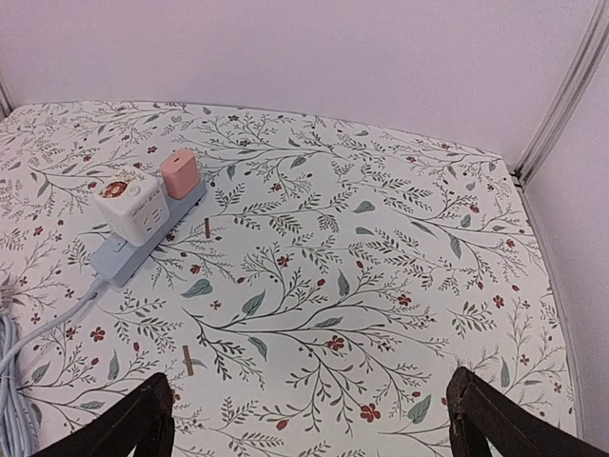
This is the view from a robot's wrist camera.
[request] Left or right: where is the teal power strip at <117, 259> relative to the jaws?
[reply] Left.
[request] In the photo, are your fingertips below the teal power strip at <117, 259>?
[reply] Yes.
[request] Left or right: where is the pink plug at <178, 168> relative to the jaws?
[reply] Left.
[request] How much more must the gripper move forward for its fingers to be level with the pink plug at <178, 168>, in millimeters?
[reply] 268 millimeters.
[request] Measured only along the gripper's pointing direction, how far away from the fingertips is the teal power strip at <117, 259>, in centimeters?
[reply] 19.8 centimeters.
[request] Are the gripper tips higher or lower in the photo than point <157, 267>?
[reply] Lower.
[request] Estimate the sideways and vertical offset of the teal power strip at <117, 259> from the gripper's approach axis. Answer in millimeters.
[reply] 199 millimeters to the left, then 71 millimeters down.
